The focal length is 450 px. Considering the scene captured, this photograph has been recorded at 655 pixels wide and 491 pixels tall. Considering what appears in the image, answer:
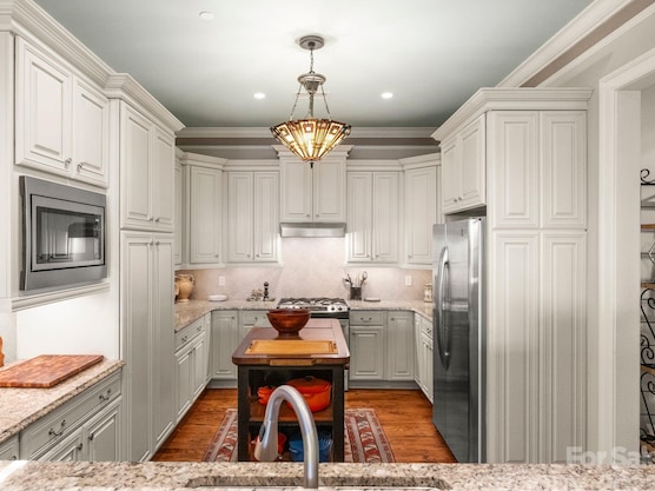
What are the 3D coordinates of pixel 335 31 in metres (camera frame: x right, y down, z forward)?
(0.05, -1.38, 2.94)

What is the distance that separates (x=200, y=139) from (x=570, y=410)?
451cm

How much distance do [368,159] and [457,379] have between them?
2813 millimetres

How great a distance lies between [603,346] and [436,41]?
2.20 m

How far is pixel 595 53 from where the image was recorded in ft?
9.38

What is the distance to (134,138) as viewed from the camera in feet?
9.13

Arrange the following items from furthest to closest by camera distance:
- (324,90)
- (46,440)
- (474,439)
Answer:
(324,90)
(474,439)
(46,440)

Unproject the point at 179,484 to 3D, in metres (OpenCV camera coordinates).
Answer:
(-0.31, 0.51, 0.95)

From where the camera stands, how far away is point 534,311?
9.70 ft

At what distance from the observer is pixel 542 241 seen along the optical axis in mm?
2954

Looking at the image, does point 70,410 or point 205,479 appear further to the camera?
point 70,410

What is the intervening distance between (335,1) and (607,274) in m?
2.23

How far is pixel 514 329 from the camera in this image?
2959mm

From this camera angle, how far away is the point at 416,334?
15.5 ft

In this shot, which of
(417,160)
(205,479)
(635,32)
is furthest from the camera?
(417,160)

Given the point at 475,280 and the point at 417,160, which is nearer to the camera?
the point at 475,280

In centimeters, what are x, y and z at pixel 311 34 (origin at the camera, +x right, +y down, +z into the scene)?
(-11, -138, 299)

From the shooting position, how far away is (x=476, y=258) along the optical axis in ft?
9.72

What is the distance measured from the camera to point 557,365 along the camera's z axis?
9.72 feet

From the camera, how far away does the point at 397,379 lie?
15.6 ft

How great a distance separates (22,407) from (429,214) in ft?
13.1

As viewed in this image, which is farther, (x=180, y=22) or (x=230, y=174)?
(x=230, y=174)

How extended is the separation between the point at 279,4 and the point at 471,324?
229 cm
